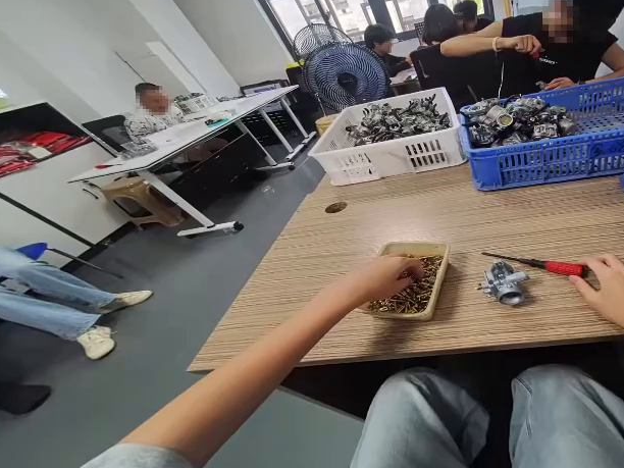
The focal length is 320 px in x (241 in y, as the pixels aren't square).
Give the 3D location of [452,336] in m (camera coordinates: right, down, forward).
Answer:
(0.188, 0.191, 0.428)

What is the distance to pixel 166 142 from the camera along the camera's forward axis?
248.8 centimetres

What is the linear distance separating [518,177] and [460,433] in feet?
2.161

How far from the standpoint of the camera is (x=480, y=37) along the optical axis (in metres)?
0.976

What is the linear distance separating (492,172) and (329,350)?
0.533 metres

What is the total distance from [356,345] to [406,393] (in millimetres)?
246

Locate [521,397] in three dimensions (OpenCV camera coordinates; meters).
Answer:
(0.377, 0.412, 0.539)

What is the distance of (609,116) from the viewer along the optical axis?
0.681m

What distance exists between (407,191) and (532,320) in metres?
0.553

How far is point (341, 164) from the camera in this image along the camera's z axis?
0.941 metres

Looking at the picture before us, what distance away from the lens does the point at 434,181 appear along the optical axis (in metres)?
0.823

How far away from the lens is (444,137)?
2.545 ft

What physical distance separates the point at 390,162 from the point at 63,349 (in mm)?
2309

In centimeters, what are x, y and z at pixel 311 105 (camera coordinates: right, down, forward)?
(-2.0, -213.7, 422.2)

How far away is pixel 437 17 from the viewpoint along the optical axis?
1.532 meters

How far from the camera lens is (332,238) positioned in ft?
2.439

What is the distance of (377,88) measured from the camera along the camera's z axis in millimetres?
1659
